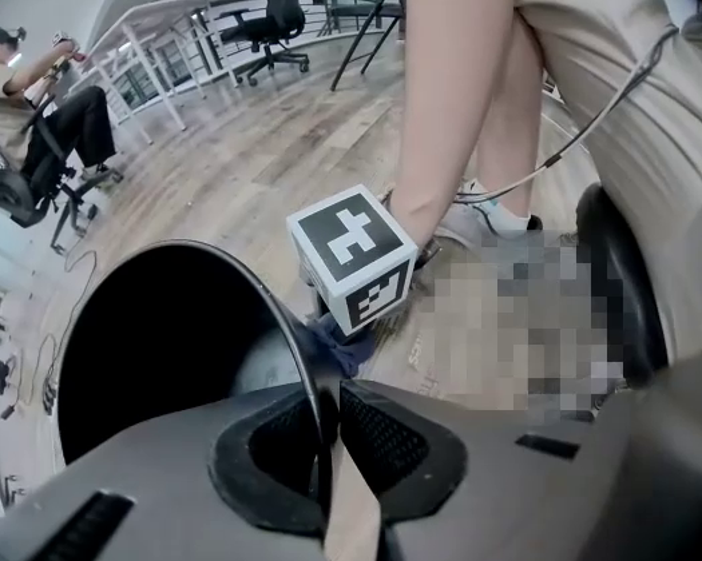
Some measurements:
Operator: how much further is the spot at pixel (157, 195) than the spot at pixel (203, 226) from the cam
Robot: 99 millimeters
Operator: Is the spot at pixel (256, 107) in front of the spot at pixel (328, 207), as seen from the camera? (yes/no)
Robot: no
Operator: Out of the spot at pixel (467, 261) and the spot at pixel (203, 156), which is closer in?
Robot: the spot at pixel (467, 261)
Operator: what is distance of the spot at pixel (500, 390) to the camera
Robot: 272 millimeters
Operator: Based on this photo, what's the distance between the spot at pixel (328, 207) and the spot at pixel (203, 156)?
Robot: 866 millimeters
Operator: I need the actual distance from the spot at pixel (467, 261) to the spot at pixel (203, 226), not the on-screen one.
Robot: 631 millimeters
